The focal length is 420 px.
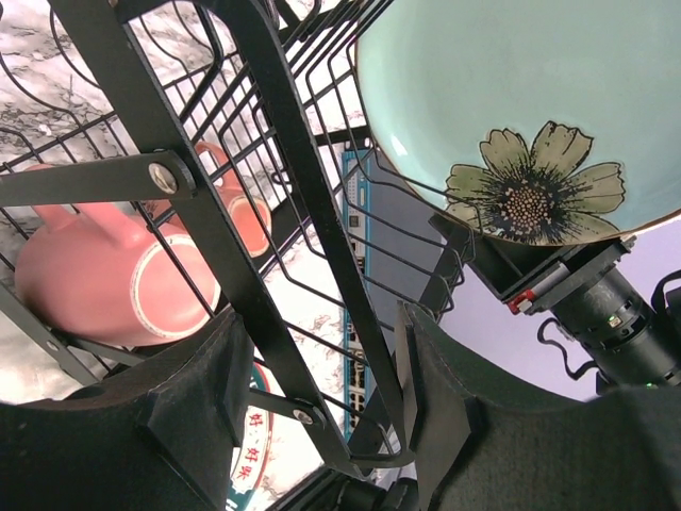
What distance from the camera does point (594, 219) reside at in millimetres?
242

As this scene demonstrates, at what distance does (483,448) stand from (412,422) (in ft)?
0.17

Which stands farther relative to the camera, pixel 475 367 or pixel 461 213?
pixel 461 213

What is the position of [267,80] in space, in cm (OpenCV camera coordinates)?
(-1.7, -4.0, 9.1)

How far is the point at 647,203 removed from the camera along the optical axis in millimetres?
223

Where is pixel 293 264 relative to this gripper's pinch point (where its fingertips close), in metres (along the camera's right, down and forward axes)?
(-0.056, -0.014, 0.365)

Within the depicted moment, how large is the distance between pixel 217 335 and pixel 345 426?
573 mm

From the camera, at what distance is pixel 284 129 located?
0.10 m

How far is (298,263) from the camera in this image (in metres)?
0.52

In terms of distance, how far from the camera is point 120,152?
1.065 feet

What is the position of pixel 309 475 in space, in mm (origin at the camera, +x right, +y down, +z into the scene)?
(-48, 291, 563)

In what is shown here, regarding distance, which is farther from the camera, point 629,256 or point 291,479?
point 629,256

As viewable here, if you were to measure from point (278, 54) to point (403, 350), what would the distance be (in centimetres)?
8.3

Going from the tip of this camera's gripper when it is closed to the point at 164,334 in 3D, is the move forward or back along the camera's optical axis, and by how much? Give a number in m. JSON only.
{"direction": "forward", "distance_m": 0.069}

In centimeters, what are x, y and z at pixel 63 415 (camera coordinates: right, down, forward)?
(-3.1, 1.7, 4.5)

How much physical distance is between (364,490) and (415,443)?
57.1cm

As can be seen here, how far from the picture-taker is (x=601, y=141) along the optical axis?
219mm

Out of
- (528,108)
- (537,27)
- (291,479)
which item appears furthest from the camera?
(291,479)

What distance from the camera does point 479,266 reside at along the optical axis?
31.5cm

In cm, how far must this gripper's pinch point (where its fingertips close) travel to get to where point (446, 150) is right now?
15.3

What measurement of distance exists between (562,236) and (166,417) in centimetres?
24.9

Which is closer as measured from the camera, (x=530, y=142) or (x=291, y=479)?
(x=530, y=142)

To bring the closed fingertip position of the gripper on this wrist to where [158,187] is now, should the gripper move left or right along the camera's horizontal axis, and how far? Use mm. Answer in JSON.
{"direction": "left", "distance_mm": 38}

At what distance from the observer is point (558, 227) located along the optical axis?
25.1 cm

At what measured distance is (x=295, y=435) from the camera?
0.53 m

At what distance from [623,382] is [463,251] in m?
0.17

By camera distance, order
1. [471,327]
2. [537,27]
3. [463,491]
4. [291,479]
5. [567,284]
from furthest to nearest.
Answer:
[471,327]
[291,479]
[567,284]
[537,27]
[463,491]
